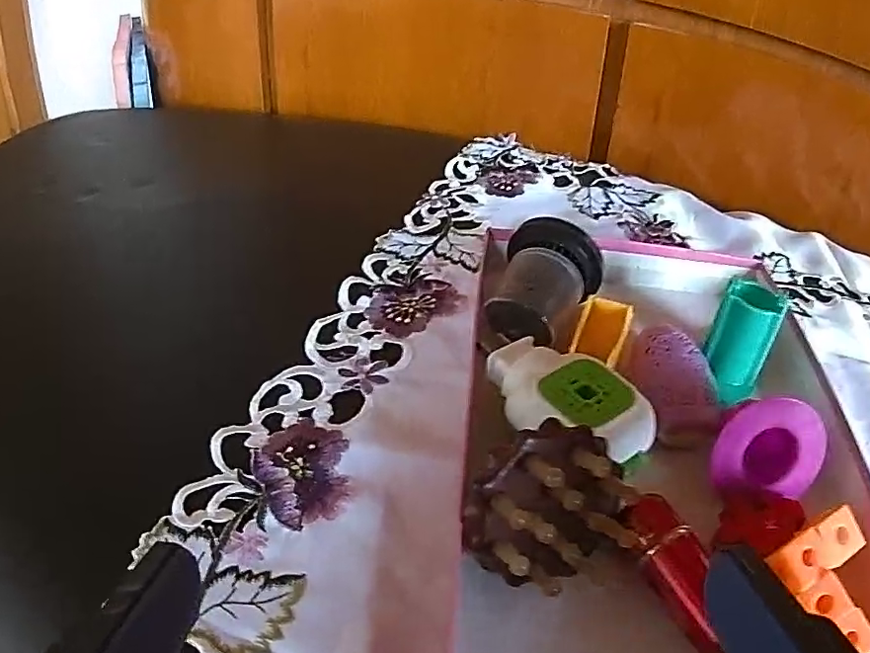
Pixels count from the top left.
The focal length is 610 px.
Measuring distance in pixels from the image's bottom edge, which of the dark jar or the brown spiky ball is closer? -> The brown spiky ball
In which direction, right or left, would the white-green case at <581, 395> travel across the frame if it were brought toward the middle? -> Left
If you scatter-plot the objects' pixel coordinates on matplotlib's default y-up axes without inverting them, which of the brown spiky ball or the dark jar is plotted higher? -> The brown spiky ball
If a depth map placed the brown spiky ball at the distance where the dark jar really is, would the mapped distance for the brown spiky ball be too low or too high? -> Too high
